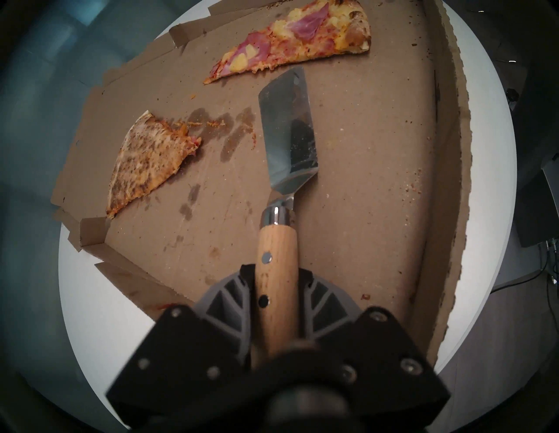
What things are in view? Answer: Two pizza slices, a cardboard box, a spatula, a white table and a black gripper.
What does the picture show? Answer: A gripper holds a wooden-handled metal spatula over an open cardboard box with two pieces of pizza left in it.
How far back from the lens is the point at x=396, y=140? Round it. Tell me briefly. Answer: The point at x=396, y=140 sits 14 centimetres from the camera.
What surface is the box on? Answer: It is on a white table with a rounded edge.
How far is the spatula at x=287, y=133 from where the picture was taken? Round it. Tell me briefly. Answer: Relative to the camera, the spatula at x=287, y=133 sits at a depth of 16 centimetres.
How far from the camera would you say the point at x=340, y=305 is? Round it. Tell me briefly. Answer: The z-distance from the camera to the point at x=340, y=305 is 9 centimetres.
